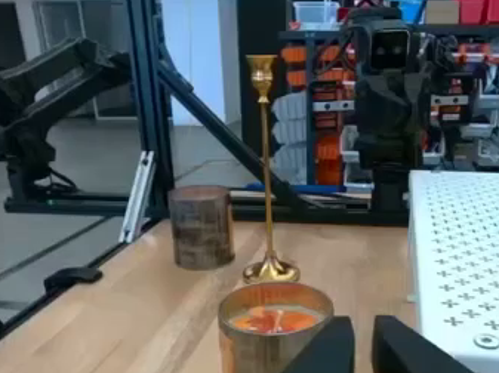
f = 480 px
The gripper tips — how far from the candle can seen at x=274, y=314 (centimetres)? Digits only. 20.1
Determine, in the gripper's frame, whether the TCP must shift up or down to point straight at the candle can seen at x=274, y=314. down
